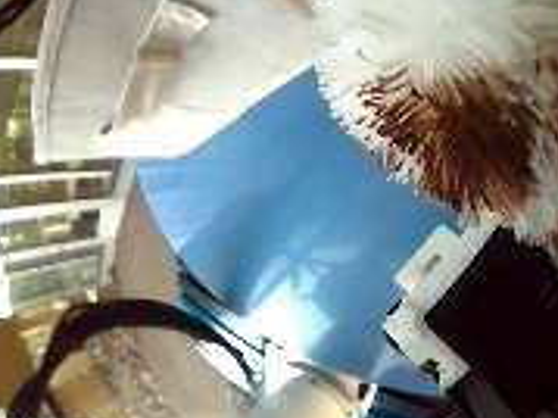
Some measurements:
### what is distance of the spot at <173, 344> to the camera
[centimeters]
237.9 centimeters.

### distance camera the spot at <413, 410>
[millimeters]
172 millimeters.

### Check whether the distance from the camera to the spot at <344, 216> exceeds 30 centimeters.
No.

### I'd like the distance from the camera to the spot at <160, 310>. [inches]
10.1 inches.

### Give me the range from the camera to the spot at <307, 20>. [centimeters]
10.6 centimeters.

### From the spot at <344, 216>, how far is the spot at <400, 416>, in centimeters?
24.2 centimeters.

